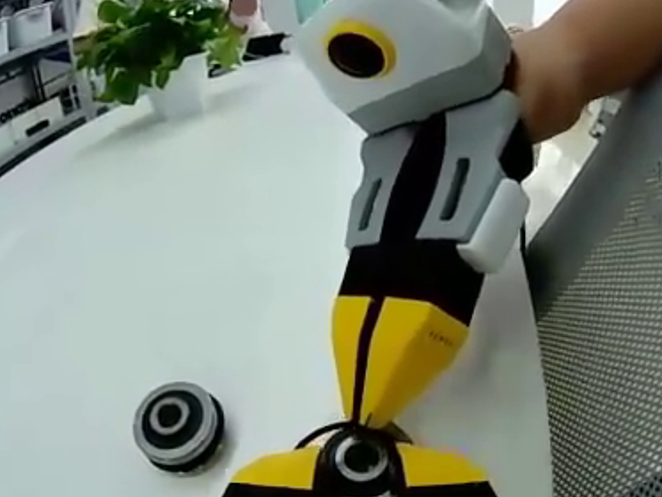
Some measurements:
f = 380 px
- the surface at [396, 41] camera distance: 12 centimetres.
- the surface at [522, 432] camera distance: 14 centimetres.
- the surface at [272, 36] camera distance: 164 centimetres.
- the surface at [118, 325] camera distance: 22 centimetres.
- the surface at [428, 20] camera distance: 11 centimetres.
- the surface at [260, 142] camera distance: 48 centimetres.
